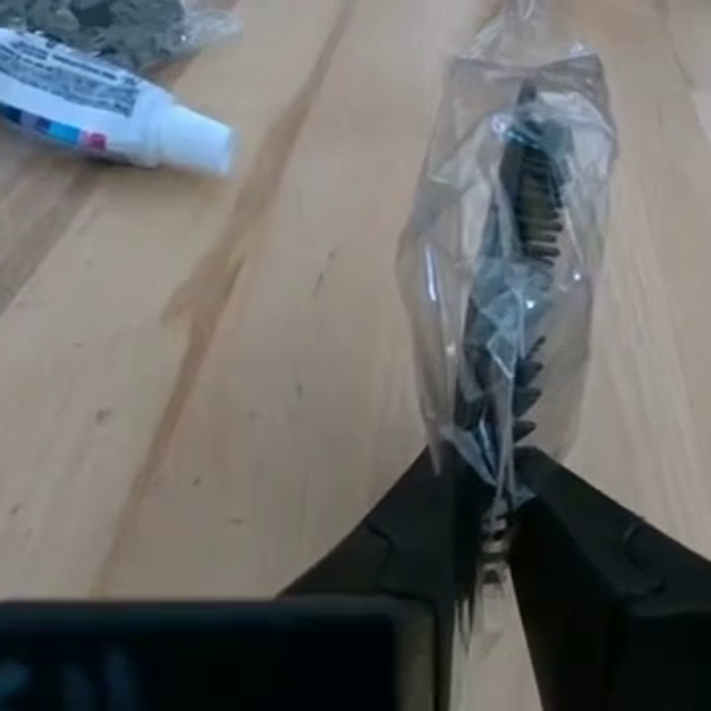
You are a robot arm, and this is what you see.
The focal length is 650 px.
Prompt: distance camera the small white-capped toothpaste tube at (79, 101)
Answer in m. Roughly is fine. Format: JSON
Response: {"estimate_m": 0.18}

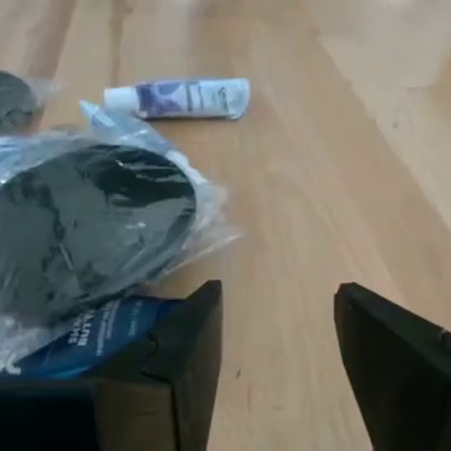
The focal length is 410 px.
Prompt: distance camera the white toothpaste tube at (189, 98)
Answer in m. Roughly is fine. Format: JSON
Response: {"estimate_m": 0.27}

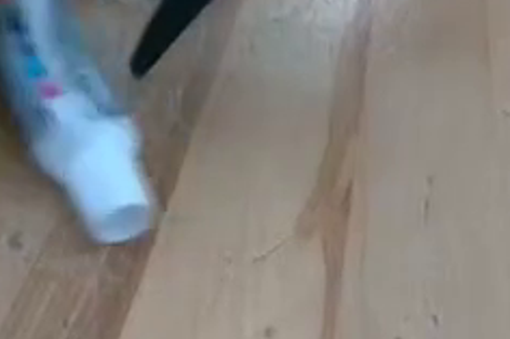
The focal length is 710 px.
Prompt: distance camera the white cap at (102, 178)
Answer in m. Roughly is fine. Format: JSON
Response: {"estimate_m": 0.16}

